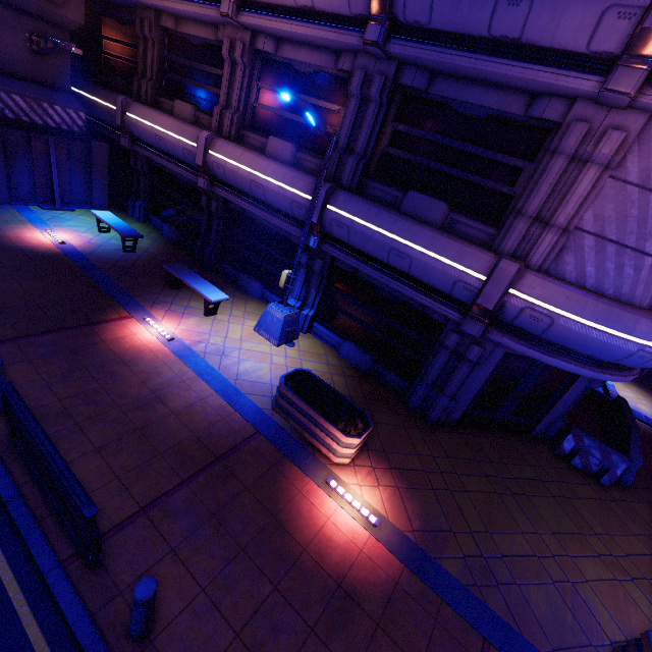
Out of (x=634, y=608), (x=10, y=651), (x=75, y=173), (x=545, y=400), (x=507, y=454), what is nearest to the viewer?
(x=10, y=651)

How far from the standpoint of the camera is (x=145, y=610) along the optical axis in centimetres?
345

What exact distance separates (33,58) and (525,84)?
15.8m

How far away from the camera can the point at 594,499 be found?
335 inches

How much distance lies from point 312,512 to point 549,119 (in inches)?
344

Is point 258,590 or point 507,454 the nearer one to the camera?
point 258,590

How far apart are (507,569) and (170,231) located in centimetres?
1547

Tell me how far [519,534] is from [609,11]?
9.37 meters

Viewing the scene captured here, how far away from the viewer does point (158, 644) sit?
12.5ft

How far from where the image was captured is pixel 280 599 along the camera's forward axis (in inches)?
180

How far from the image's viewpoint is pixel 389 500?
6.50 metres

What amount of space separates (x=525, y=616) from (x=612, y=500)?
5.45m

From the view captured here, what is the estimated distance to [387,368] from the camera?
392 inches

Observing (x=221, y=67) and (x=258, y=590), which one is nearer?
(x=258, y=590)

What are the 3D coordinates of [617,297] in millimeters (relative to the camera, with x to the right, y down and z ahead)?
(6236, -599, 6965)

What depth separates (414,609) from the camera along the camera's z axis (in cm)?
498

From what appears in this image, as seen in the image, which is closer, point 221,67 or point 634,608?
point 634,608

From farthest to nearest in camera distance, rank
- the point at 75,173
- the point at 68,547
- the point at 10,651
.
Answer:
the point at 75,173, the point at 68,547, the point at 10,651

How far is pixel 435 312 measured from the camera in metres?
8.52

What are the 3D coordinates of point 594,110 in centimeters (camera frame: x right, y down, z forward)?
(488, -391, 592)

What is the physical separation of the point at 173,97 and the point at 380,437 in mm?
14435

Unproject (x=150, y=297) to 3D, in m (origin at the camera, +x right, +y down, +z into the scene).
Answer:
(-5.35, -0.85, 9.93)

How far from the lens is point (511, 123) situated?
23.0ft
